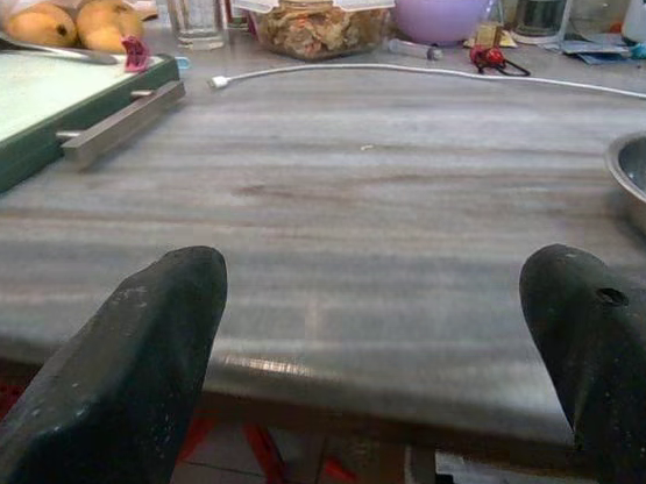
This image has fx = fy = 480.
how far away is pixel (x=496, y=244) from the camera in this shot

~208 mm

depth from camera for pixel (x=282, y=102)

~382 mm

Give the 3D distance separating pixel (x=389, y=346) and pixel (x=465, y=69).

~393 mm

Please identify which of pixel (x=389, y=346) and pixel (x=465, y=69) is nearest the camera.

pixel (x=389, y=346)

Between pixel (x=191, y=362) and pixel (x=388, y=382), how much farther out is the latter?

~66 mm

How far does the camera sit from pixel (x=293, y=191)?

~254 mm

Measure how far pixel (x=293, y=191) and pixel (x=282, y=102) are from each other.

~155 mm

Taking depth into account, what's the distance between pixel (x=191, y=362) and pixel (x=388, y=382)?

~82 mm

